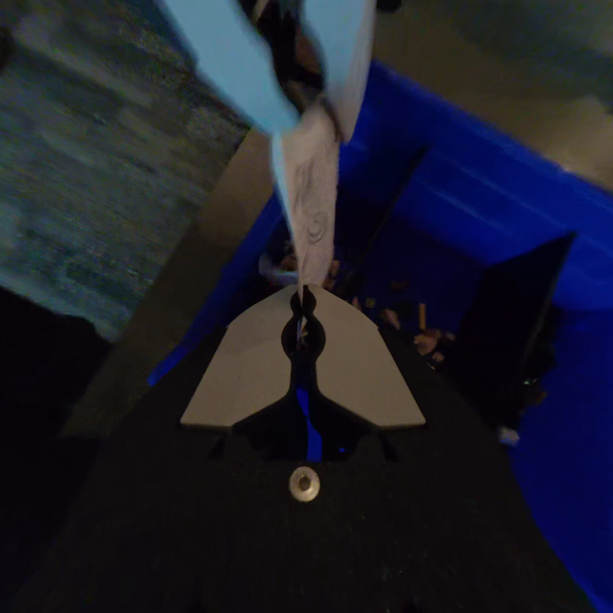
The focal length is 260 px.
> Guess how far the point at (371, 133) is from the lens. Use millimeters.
183 mm
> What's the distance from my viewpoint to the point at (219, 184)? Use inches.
9.6 in
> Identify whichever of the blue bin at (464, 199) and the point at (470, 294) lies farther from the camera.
The point at (470, 294)
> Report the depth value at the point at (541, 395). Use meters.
0.219 m
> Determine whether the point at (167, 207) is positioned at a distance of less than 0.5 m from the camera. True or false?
False
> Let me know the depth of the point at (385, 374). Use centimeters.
7.7 cm
